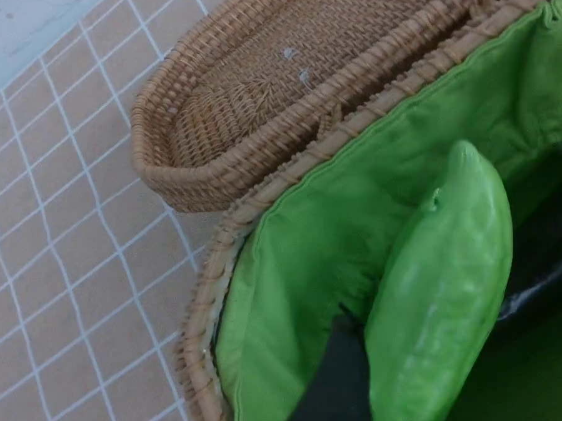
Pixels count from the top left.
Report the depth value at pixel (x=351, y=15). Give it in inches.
It's roughly 13.4 inches from the lens.

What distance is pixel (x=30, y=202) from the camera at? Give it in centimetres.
That's 47.2 centimetres.

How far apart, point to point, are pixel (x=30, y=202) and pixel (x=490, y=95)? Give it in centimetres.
They're about 38.6 centimetres apart.

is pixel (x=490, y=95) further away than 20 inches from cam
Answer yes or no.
no

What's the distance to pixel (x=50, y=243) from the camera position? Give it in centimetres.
Somewhere near 44.7 centimetres.

